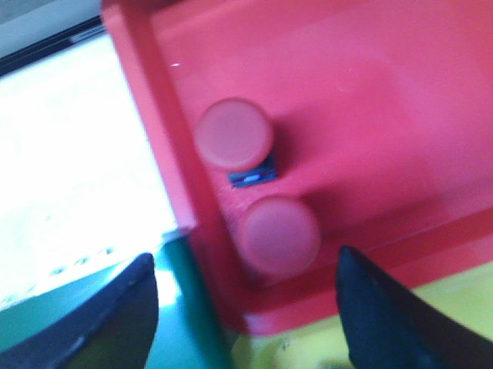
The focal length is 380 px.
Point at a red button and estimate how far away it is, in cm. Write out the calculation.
Location: (233, 132)
Endpoints: (200, 119), (269, 150)
Apparent size = sqrt((269 - 200)^2 + (150 - 119)^2) = 76 px
Actual size ≈ 3.7 cm
Depth = focal length * actual size / apparent size = 380 * 3.7 / 76 = 18.5 cm
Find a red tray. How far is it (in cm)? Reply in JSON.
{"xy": [373, 88], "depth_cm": 25.1}
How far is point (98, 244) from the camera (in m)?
0.26
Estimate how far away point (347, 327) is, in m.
0.11
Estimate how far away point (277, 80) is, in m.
0.26
